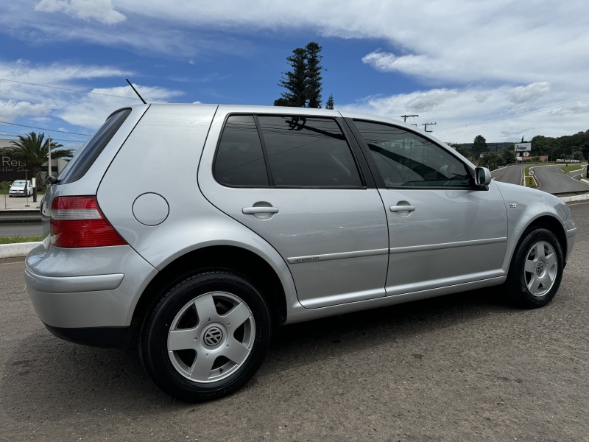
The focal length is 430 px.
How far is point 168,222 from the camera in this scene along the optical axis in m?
2.37

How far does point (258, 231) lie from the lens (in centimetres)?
256

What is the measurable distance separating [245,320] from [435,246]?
1.56 meters

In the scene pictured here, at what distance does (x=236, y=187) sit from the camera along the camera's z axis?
8.44ft

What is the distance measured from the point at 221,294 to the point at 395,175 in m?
1.57

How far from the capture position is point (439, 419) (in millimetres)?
2287

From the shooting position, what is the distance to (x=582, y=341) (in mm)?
3240

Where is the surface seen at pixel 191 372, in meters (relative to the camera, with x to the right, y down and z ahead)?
(-0.58, 0.86, 2.43)

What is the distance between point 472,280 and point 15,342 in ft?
12.1

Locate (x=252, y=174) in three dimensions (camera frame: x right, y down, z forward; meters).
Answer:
(-0.26, -0.29, 2.67)

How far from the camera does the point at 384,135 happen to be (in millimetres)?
3283

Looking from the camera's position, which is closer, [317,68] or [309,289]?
[309,289]

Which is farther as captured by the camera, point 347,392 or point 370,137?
point 370,137

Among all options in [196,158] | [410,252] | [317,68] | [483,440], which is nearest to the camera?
[483,440]

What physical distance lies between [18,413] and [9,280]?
141 inches

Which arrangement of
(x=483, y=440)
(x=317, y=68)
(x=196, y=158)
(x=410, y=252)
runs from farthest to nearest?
(x=317, y=68)
(x=410, y=252)
(x=196, y=158)
(x=483, y=440)

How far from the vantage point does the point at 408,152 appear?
3.34m

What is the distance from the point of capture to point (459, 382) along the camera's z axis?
266cm

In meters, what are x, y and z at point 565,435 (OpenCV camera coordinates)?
(1.35, 1.07, 2.14)

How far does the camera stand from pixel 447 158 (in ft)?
11.5

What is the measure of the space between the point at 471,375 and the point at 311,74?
48325 mm

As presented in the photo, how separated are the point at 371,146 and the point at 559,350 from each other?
1997 mm

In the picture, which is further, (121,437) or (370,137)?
(370,137)
